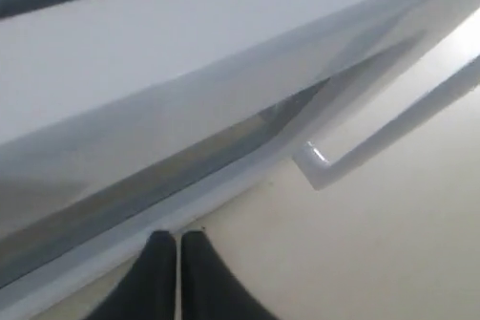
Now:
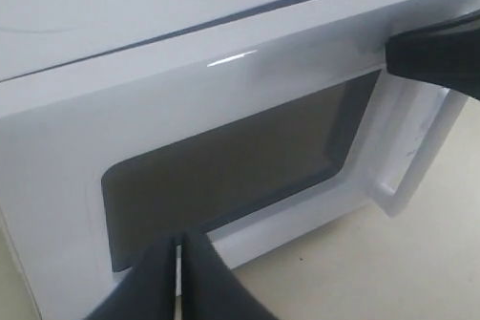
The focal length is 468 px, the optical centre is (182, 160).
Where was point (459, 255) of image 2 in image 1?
[377, 223]
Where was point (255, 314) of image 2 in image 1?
on the gripper
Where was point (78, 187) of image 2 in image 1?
out of view
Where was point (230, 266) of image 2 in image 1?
[121, 263]
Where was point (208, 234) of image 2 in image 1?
[95, 250]
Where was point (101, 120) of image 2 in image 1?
out of view
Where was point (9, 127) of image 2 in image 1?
out of view
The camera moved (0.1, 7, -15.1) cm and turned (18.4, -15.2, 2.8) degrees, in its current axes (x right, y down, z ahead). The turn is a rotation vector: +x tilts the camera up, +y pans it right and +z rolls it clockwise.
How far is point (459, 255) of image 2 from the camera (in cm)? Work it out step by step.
Same point in image 1: (377, 223)
Lens distortion: small
With the camera's turn undone = (377, 223) rotated by (-18.4, 15.2, -2.8) degrees = (589, 401)
Parallax in y = 401 - 255 = 146 px
Pixels from centre = 401 - 160 = 241 px
Depth = (focal length * move down - pixels from centre * move ahead) / parallax = (468 * 7 - 241 * (-15.1)) / 146 = (3276 - (-3639.1)) / 146 = 6915.1 / 146 = 47.4 cm
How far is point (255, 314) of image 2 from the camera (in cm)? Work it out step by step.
Same point in image 1: it moves with the camera, so can't triangulate
Depth by eye: about 7.5 cm
